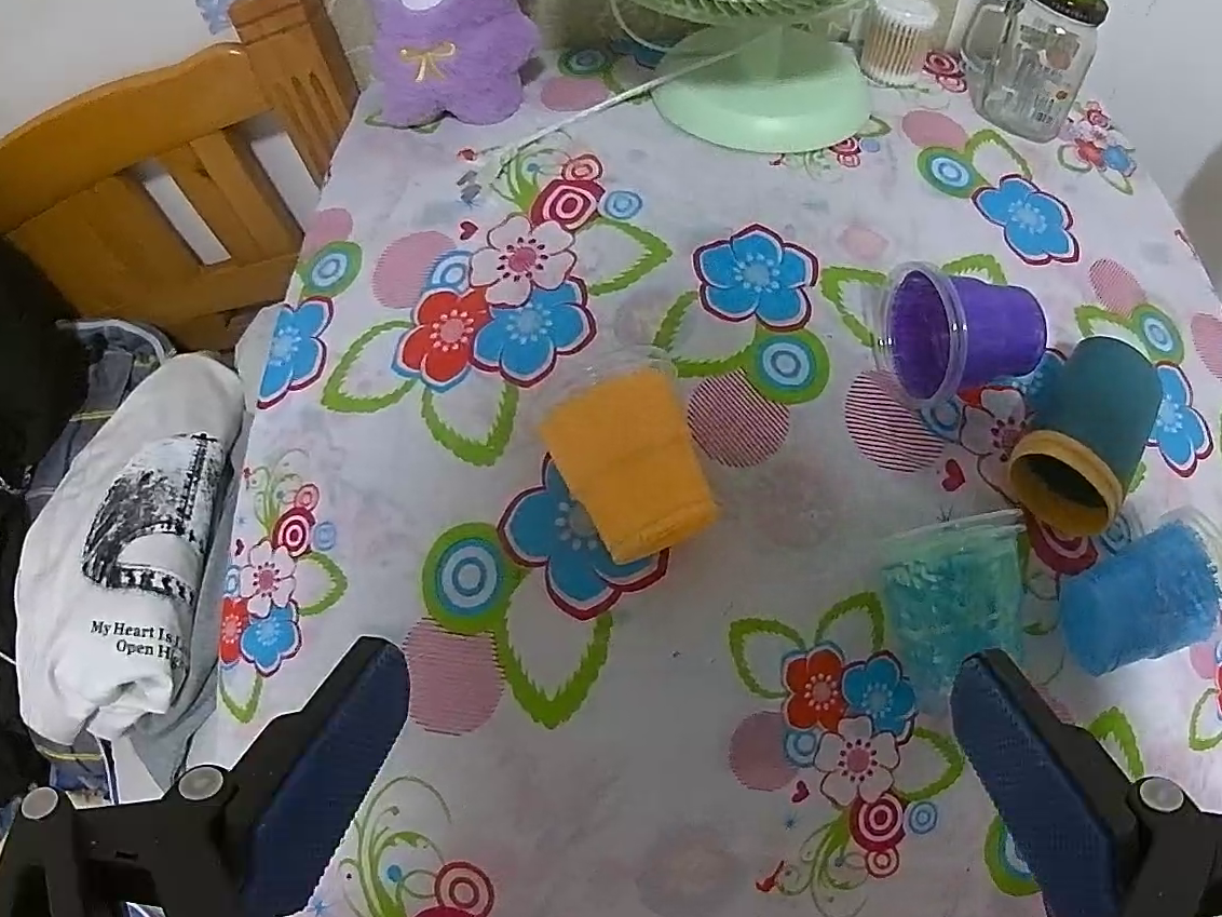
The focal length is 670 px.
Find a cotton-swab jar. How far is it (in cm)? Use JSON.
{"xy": [899, 37], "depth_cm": 44.2}
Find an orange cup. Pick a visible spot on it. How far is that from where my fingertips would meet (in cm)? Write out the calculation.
Where the fingertips would meet: at (674, 626), depth ≈ 13.1 cm
Orange cup: at (629, 463), depth ≈ 29.0 cm
Ahead = object depth − fingertip depth = 29.0 − 13.1 = 15.9 cm
Right of the fingertips ≈ -2.0 cm
Down from the fingertips ≈ -3.0 cm
Total distance = √(ahead² + right² + down²) = √(15.9² + (-2.0)² + (-3.0)²) = 16.3 cm
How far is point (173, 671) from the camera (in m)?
0.378
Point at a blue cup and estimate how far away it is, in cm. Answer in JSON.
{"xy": [1145, 593], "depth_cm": 25.3}
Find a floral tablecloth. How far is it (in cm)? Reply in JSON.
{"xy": [670, 782], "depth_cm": 28.1}
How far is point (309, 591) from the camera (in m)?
0.319
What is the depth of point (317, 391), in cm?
37.1
